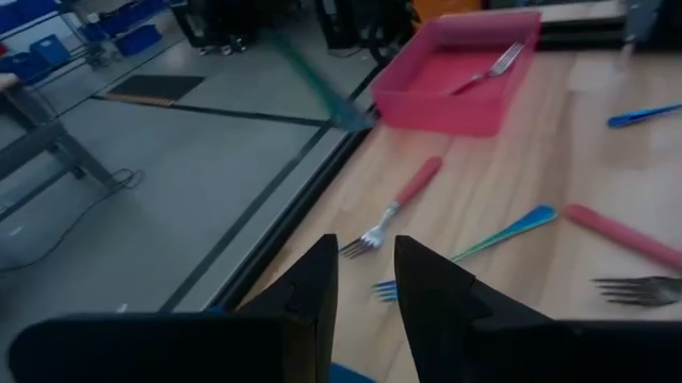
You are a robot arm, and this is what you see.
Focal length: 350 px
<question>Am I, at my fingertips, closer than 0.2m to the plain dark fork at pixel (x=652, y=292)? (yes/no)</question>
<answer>No</answer>
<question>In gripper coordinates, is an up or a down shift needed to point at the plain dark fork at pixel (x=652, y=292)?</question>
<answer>Down</answer>
